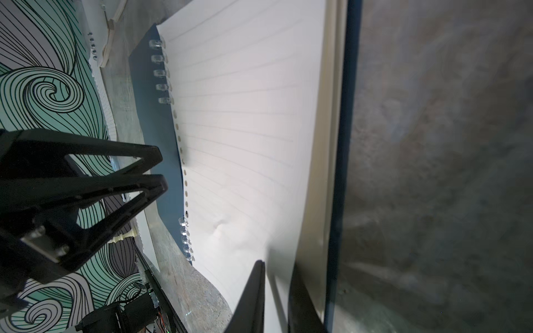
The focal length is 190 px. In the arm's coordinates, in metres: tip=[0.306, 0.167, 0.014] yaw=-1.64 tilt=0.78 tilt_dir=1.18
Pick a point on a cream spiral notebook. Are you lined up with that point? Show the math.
Cream spiral notebook: pixel (245, 51)
Where the gripper would land if lowered vertically: (277, 266)
Error right in the picture ~ -0.018 m
Error up in the picture ~ 0.098 m
Picture right, in the arm's axes = (cos(yaw), sin(yaw)) = (cos(-1.64), sin(-1.64)) = (-0.069, -0.998)
Picture up, in the arm's axes = (-sin(yaw), cos(yaw)) = (0.998, -0.069)
Move = error right * picture right + error up * picture up = -0.018 * (-0.069, -0.998) + 0.098 * (0.998, -0.069) = (0.099, 0.011) m
Target = tip + move = (0.306, 0.167) + (0.099, 0.011) = (0.405, 0.178) m
Distance to move = sqrt(0.099**2 + 0.011**2) = 0.100 m
Lined up (within 0.02 m)? 0.100 >= 0.02, so no
